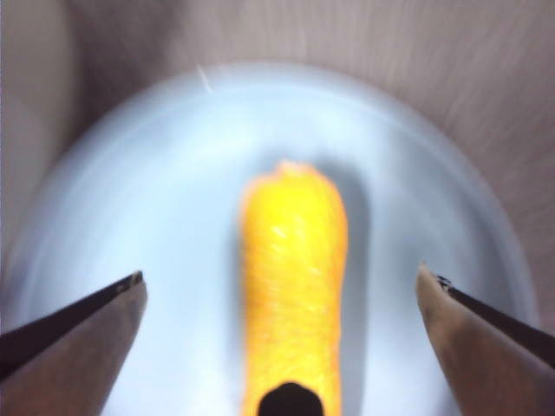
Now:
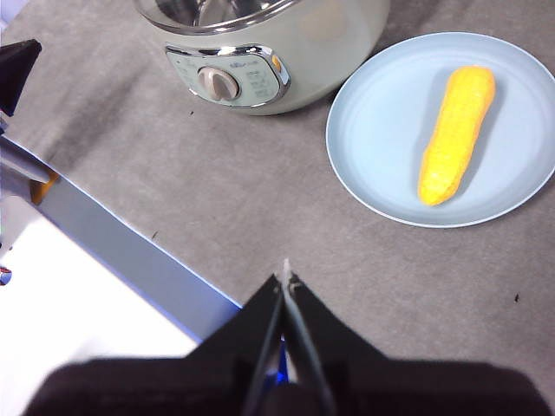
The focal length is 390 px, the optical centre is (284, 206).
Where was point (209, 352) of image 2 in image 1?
on the gripper
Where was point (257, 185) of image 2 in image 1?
out of view
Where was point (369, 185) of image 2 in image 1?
out of view
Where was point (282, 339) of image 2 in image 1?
on the gripper
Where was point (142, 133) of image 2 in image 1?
out of view
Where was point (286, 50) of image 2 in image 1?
out of view
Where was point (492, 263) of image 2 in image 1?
out of view
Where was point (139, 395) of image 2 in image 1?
on the gripper
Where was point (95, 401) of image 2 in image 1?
on the gripper
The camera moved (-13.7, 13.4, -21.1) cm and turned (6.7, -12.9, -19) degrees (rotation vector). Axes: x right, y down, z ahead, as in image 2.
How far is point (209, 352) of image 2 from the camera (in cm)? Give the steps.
Same point in image 1: it moves with the camera, so can't triangulate
Depth ≈ 8.0 cm
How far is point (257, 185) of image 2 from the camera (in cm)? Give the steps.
Same point in image 1: out of view, so can't triangulate
Depth ≈ 41.3 cm
